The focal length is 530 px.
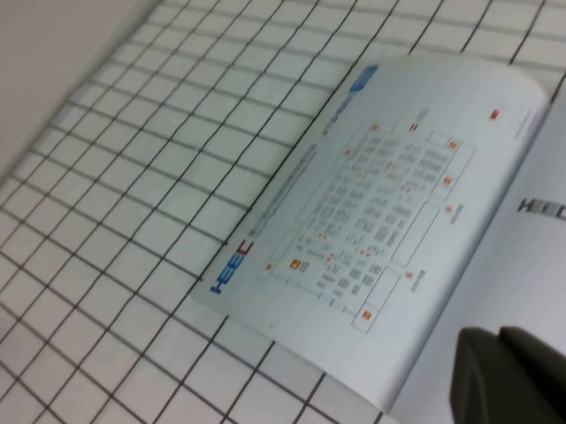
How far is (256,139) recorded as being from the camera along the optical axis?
0.543m

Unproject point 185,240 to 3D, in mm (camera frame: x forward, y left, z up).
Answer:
(502, 89, -15)

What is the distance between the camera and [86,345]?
0.476 m

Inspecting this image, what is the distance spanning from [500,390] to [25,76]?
2.491ft

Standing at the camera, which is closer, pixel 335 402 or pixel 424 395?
pixel 424 395

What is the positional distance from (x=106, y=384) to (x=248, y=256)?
158 mm

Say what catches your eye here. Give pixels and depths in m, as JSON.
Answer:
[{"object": "open pages", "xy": [398, 194], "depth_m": 0.445}]

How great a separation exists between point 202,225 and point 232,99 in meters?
0.164

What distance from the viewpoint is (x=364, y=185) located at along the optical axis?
0.464 meters

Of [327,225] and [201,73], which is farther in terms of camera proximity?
[201,73]

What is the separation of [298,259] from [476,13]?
31.7 centimetres

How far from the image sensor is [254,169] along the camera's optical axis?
522 millimetres

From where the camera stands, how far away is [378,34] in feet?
1.870

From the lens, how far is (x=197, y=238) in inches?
19.62

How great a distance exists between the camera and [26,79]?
71.4 centimetres

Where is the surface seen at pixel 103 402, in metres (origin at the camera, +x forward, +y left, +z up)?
(0.442, 0.145, -0.146)

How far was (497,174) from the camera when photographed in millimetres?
429

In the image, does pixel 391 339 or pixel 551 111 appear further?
pixel 551 111
